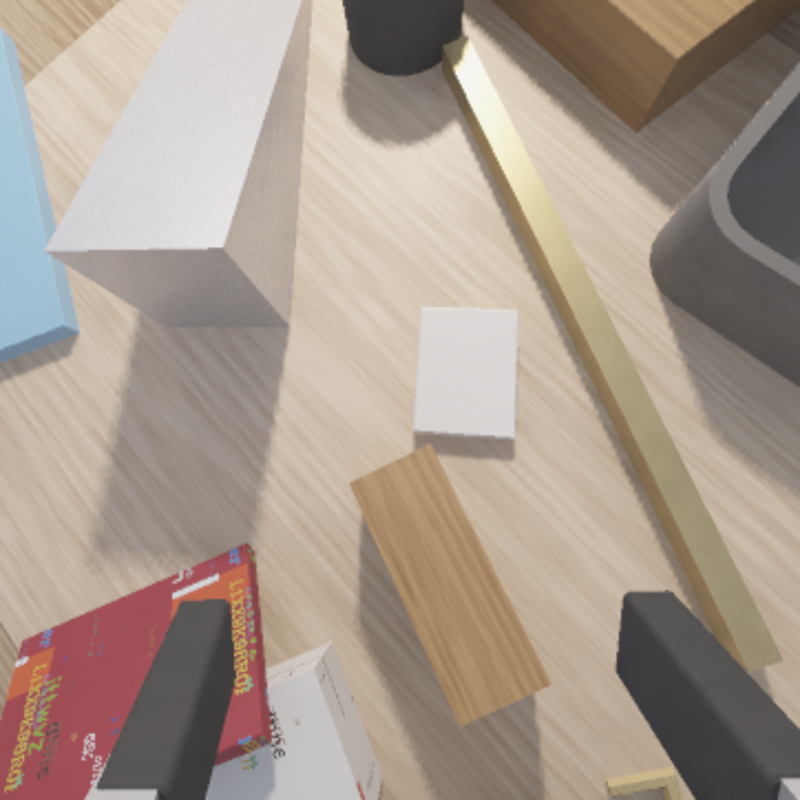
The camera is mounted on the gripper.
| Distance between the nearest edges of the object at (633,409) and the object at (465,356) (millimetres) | 16 |
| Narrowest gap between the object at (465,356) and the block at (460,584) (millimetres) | 7 |
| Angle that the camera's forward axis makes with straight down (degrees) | 10 |
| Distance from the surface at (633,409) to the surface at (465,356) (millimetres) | 65 |
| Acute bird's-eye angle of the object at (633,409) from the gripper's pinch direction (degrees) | 71 |
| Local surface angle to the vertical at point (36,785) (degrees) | 51 |
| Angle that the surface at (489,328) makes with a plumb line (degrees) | 90 |
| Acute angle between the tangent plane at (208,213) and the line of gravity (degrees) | 67 |
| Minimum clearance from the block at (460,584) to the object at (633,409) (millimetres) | 64 |
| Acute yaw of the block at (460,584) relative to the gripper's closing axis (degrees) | 66 |
